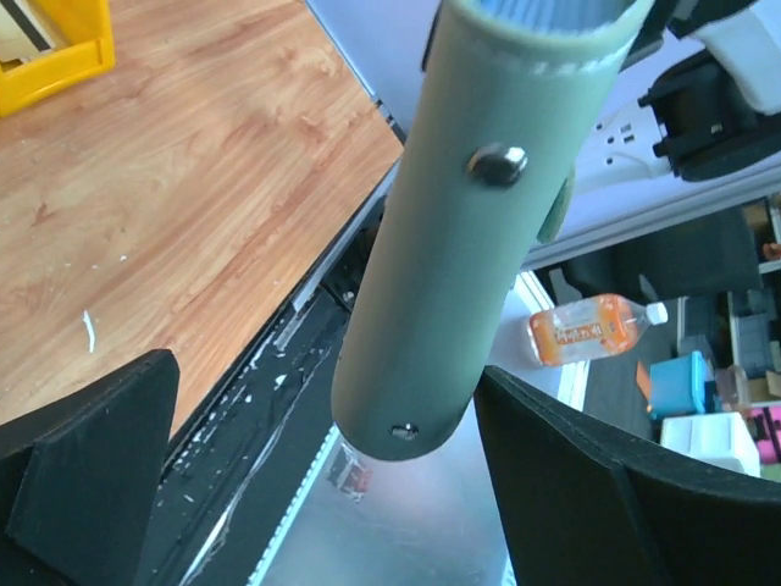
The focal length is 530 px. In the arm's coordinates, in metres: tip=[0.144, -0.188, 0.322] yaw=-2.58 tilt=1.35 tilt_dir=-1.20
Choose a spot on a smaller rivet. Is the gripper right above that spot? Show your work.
Smaller rivet: at (400, 430)
Going straight down, the gripper lands at: (38, 452)
Gap right in the image: about -0.005 m (measured in the arm's xy plane; from this camera angle, the point appears right of the landing spot)
Gap up in the image: about -0.023 m (measured in the arm's xy plane; from this camera angle, the point appears above the landing spot)
Image right, in the arm's axes = (cos(yaw), sin(yaw)) = (cos(-2.58), sin(-2.58)) = (-0.846, -0.533)
Image up, in the arm's axes = (-sin(yaw), cos(yaw)) = (0.533, -0.846)
Move = gap right * image right + gap up * image up = -0.005 * (-0.846, -0.533) + (-0.023) * (0.533, -0.846) = (-0.008, 0.022) m
Target = tip + move = (0.144, -0.188) + (-0.008, 0.022) = (0.136, -0.166) m
Distance to move = sqrt((-0.008)^2 + 0.022^2) = 0.023 m
Lined up (within 0.02 m)? 0.023 >= 0.02, so no
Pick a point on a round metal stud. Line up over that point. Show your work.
Round metal stud: at (496, 162)
Going straight down, the gripper lands at: (38, 452)
Gap right in the image: about -0.036 m (measured in the arm's xy plane; from this camera angle, the point appears right of the landing spot)
Gap up in the image: about 0.005 m
Image right, in the arm's axes = (cos(yaw), sin(yaw)) = (cos(-2.58), sin(-2.58)) = (-0.846, -0.533)
Image up, in the arm's axes = (-sin(yaw), cos(yaw)) = (0.533, -0.846)
Move = gap right * image right + gap up * image up = -0.036 * (-0.846, -0.533) + 0.005 * (0.533, -0.846) = (0.033, 0.015) m
Target = tip + move = (0.144, -0.188) + (0.033, 0.015) = (0.177, -0.173) m
Distance to move = sqrt(0.033^2 + 0.015^2) = 0.036 m
Already lined up (within 0.02 m)? 0.036 >= 0.02, so no
